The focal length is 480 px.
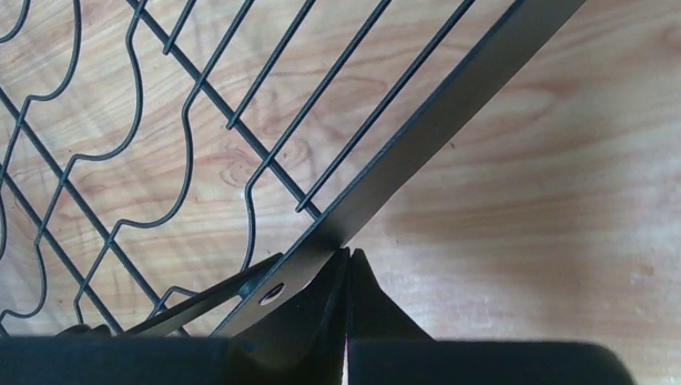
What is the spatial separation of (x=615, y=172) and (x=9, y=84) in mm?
295

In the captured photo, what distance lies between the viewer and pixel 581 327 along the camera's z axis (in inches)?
5.45

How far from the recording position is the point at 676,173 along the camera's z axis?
11.8 centimetres

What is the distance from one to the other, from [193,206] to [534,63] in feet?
0.495

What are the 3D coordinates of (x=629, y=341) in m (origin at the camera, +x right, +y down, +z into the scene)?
(0.084, 0.043, 0.132)

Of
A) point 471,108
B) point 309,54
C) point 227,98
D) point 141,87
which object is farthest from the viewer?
point 141,87

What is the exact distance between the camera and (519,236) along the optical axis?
14.2 centimetres

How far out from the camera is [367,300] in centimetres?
10.1

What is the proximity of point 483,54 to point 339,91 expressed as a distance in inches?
3.02

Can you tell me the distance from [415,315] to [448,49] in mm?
91

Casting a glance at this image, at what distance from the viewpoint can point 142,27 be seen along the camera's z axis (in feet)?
0.672

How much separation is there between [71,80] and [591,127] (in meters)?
0.231

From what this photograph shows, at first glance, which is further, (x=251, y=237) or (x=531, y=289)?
(x=251, y=237)

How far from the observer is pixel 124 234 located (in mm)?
244

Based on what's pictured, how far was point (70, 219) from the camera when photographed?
26.7 cm

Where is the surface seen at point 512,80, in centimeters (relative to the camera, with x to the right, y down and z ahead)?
(4.9, -3.2, 13.4)

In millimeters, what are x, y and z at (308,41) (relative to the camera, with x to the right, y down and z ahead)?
(-11, -52, 165)

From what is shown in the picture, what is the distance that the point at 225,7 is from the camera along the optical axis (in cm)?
18.0

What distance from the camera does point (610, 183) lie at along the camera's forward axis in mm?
126

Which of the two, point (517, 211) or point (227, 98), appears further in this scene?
point (227, 98)

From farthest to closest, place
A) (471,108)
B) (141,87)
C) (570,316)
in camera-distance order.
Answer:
1. (141,87)
2. (570,316)
3. (471,108)

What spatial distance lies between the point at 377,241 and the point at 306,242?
0.054m

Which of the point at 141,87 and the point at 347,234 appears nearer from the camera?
the point at 347,234
